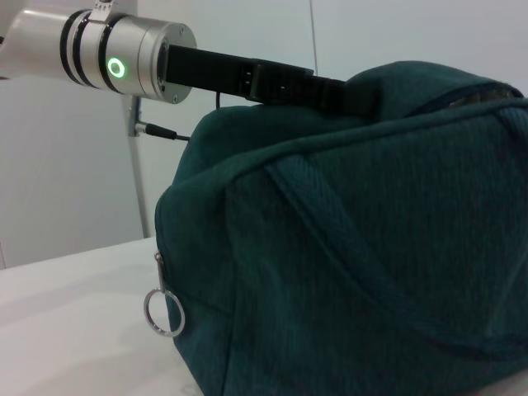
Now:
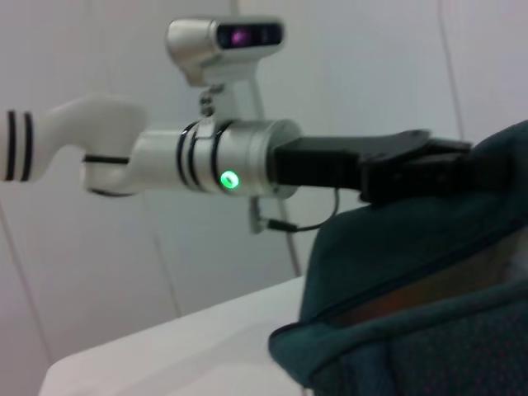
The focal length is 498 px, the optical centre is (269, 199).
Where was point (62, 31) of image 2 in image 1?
out of view
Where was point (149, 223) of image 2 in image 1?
out of view
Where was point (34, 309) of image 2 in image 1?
out of view
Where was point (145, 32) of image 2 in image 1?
out of view
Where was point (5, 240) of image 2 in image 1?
out of view
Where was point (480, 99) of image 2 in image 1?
[338, 73]
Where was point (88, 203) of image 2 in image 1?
out of view
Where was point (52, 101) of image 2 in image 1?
out of view
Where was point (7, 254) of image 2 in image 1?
out of view
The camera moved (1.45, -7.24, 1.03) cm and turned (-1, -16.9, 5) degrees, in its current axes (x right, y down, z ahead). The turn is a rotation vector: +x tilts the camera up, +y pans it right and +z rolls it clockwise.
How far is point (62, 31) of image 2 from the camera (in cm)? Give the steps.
Match in image 1: out of view, so can't triangulate
Depth ~ 123.8 cm
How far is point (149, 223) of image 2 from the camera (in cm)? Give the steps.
Match in image 1: out of view, so can't triangulate
Depth ~ 135.8 cm
